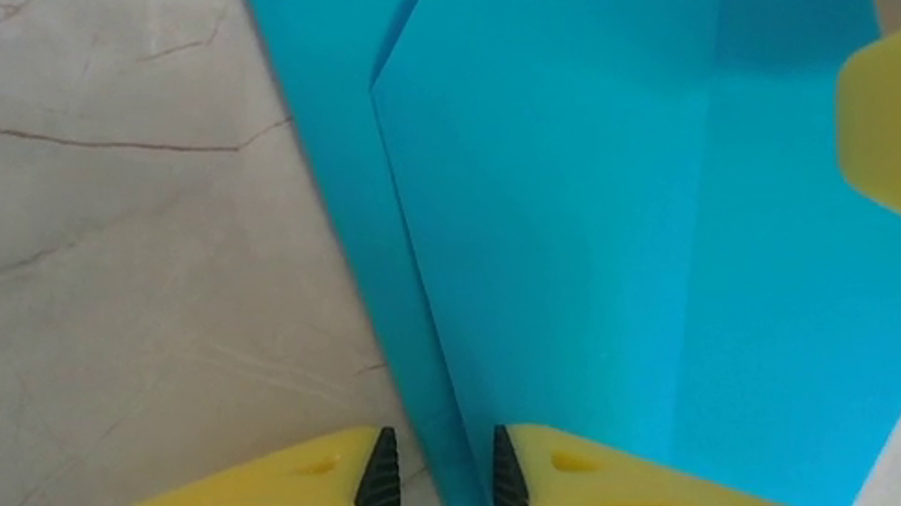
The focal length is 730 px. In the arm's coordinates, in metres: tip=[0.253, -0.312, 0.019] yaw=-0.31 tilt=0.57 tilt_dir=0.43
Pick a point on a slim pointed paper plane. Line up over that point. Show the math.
Slim pointed paper plane: at (597, 8)
Spot straight below the gripper: (432, 451)
Offset right in the image ≈ 0.021 m
Offset up in the image ≈ 0.058 m
Image right, in the arm's axes = (cos(yaw), sin(yaw)) = (cos(-0.31), sin(-0.31)) = (0.952, -0.305)
Image up, in the arm's axes = (-sin(yaw), cos(yaw)) = (0.305, 0.952)
Move = offset right × image right + offset up × image up = 0.021 × (0.952, -0.305) + 0.058 × (0.305, 0.952) = (0.038, 0.049) m
New position = tip + move = (0.253, -0.312) + (0.038, 0.049) = (0.291, -0.263) m
Length of the move = √(0.038² + 0.049²) = 0.062 m
Lined up already (within 0.02 m)? 0.062 ≥ 0.02, so no
